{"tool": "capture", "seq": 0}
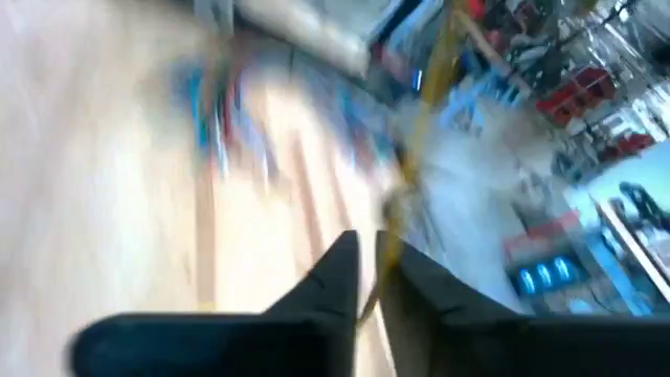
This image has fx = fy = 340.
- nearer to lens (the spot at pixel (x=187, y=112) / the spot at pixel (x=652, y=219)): The spot at pixel (x=187, y=112)
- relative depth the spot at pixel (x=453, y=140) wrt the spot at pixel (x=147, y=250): 3.1 m
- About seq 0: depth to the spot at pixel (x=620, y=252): 2.4 m
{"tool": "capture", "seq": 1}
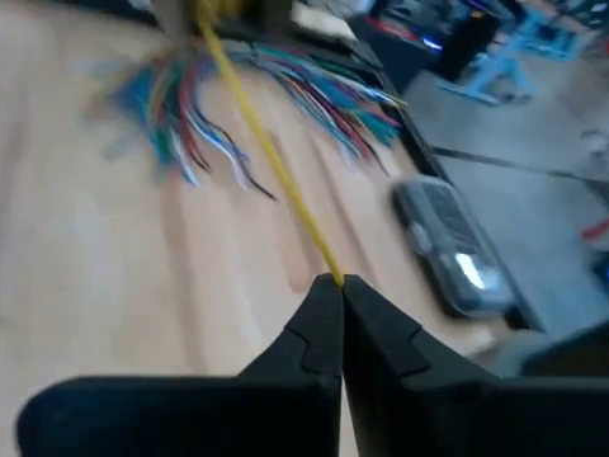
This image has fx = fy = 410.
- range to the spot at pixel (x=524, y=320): 0.4 m
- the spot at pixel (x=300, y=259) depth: 0.3 m
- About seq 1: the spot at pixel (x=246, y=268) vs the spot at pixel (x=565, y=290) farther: The spot at pixel (x=565, y=290)
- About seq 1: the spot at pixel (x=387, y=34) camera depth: 1.9 m
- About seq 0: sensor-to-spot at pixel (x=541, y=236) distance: 2.9 m
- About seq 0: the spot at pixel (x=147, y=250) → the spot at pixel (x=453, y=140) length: 3.4 m
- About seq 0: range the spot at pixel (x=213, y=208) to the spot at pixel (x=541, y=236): 3.2 m
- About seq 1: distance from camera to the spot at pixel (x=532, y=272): 2.1 m
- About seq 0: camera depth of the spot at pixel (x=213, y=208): 0.3 m
